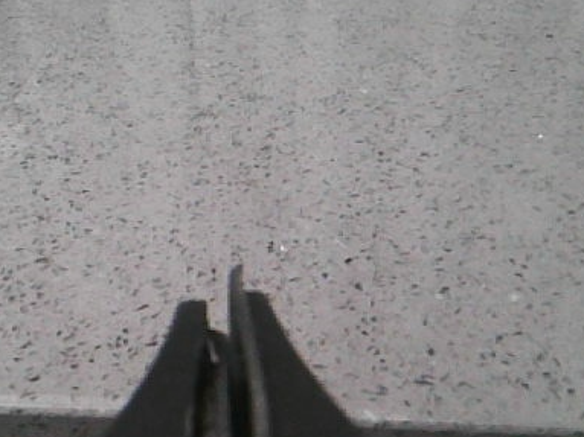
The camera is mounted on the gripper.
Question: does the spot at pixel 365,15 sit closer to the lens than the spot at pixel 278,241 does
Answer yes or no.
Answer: No.

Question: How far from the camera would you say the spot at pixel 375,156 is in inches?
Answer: Estimated at 10.9 in.

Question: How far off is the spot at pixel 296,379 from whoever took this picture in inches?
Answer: Roughly 3.5 in.

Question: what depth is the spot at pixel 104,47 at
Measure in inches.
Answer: Its depth is about 13.9 in.

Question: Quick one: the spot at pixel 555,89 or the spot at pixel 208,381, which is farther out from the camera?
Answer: The spot at pixel 555,89 is the more distant one.

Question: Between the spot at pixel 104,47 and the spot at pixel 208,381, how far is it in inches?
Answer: My estimate is 11.4 in.

